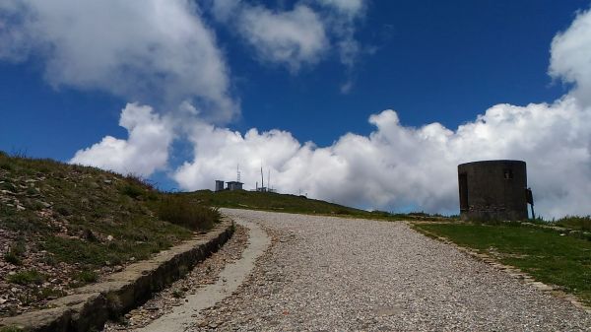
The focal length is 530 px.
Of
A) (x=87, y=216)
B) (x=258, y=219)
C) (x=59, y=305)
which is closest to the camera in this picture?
(x=59, y=305)

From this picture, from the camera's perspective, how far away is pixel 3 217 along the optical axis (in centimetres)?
1051

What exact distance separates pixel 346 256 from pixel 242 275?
3.45m

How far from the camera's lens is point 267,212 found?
32.3 meters

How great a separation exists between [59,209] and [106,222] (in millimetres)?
1234

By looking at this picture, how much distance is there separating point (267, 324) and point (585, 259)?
32.6 feet

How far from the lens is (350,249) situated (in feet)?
51.1

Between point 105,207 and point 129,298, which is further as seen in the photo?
point 105,207

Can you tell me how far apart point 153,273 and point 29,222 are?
309cm

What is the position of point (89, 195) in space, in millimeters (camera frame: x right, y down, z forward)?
(-5986, 857, 15336)

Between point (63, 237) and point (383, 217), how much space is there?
2344 cm

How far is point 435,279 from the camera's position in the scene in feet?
35.5

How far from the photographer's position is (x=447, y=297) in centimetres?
892

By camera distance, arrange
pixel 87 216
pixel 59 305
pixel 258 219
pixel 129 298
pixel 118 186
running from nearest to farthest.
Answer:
pixel 59 305, pixel 129 298, pixel 87 216, pixel 118 186, pixel 258 219

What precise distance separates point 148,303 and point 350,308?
3465 mm

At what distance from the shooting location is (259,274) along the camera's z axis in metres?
11.9

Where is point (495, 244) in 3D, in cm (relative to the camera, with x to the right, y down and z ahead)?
(633, 249, 1669)

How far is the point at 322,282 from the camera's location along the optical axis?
1055 centimetres

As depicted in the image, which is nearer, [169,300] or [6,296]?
[6,296]

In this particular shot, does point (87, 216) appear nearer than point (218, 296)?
No

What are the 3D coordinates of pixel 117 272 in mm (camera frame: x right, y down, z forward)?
(-3255, 1948, 9680)

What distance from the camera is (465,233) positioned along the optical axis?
20219mm

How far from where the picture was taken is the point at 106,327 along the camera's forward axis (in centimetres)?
745
